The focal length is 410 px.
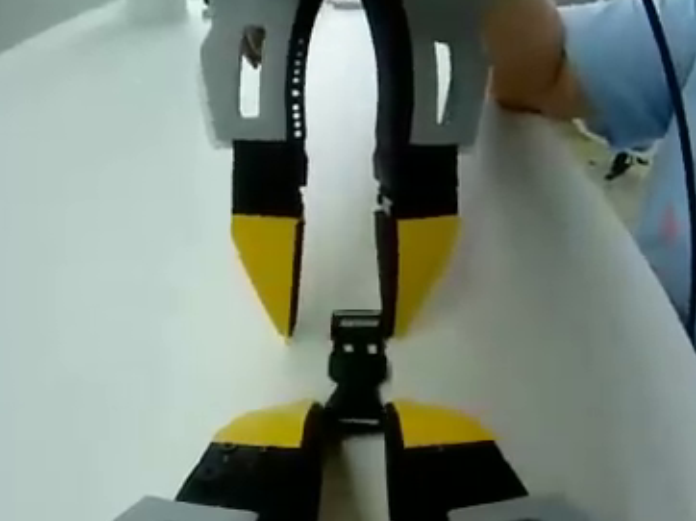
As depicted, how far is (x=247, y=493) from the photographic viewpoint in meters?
0.069

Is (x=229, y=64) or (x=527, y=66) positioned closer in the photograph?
(x=229, y=64)

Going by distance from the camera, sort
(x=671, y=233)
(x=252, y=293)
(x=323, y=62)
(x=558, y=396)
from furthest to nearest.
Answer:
(x=323, y=62), (x=671, y=233), (x=252, y=293), (x=558, y=396)

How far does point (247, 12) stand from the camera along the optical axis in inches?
3.69

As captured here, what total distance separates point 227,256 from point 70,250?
9.5cm

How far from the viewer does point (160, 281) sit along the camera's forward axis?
0.573 feet

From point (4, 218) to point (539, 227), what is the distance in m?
0.339

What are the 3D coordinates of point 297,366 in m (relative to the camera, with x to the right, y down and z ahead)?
(-0.019, 0.040, 0.148)

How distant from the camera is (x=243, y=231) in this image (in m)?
0.120

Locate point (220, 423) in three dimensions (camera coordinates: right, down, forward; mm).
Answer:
(-44, 58, 130)

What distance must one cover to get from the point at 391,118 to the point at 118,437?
14.4 centimetres

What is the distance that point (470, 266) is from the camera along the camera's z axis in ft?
0.607

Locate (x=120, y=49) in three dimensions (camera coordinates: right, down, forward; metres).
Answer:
(-0.356, -0.318, 0.496)

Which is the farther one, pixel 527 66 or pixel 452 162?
pixel 527 66

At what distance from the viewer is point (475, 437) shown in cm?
8.5

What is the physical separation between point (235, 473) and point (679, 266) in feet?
0.845

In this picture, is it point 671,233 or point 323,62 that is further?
point 323,62

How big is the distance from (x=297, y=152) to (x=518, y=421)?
118 mm

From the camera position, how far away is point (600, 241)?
197mm

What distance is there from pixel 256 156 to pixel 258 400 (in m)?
0.084

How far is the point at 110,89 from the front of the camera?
1.179ft

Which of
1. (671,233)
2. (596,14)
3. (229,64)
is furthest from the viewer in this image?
(596,14)

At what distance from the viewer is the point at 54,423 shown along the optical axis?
119 millimetres
